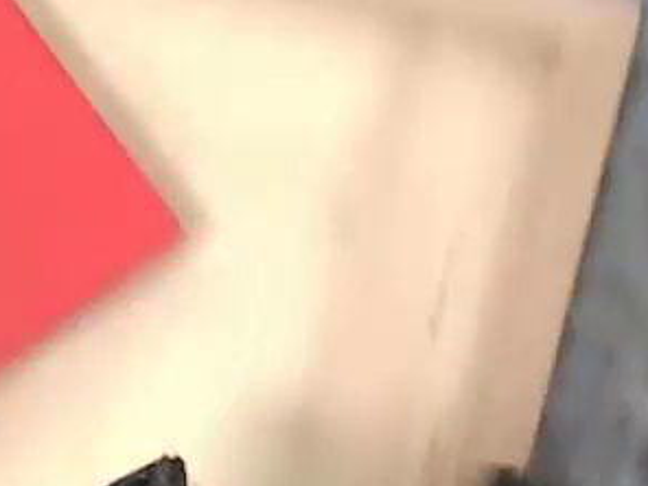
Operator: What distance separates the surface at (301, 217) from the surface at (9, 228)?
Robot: 0.044 m.
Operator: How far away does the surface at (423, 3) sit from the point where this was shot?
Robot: 0.163 m.
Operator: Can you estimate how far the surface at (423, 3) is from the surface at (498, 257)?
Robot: 0.042 m.
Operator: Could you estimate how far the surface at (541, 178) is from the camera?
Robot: 0.161 m.
